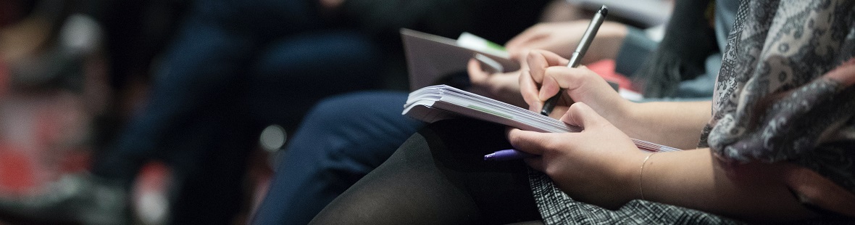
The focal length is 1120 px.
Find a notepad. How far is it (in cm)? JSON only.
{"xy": [489, 110], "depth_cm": 107.4}
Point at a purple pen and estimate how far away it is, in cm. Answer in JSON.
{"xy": [507, 154], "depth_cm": 109.2}
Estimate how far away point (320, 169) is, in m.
1.293
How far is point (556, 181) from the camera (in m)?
1.071
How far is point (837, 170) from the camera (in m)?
0.944
